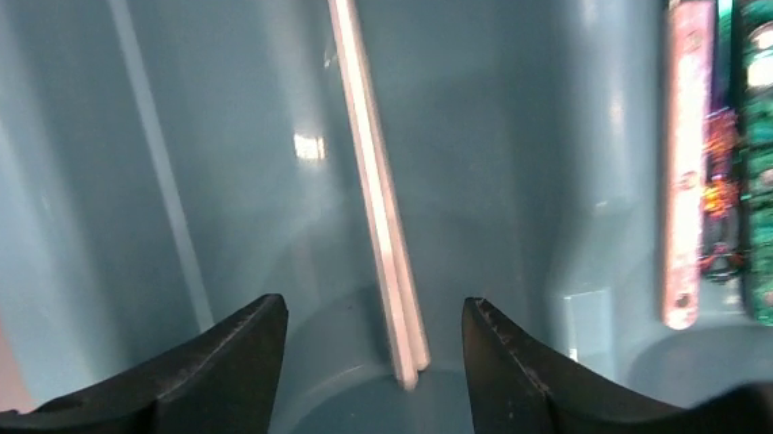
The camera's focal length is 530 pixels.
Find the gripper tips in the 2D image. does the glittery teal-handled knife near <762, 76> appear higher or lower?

The glittery teal-handled knife near <762, 76> is higher in the 2D image.

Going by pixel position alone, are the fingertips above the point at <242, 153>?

No.

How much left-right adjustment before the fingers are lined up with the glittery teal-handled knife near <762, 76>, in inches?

Close to 5 in to the right.

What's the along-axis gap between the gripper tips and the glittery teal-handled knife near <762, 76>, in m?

Still 0.07 m.

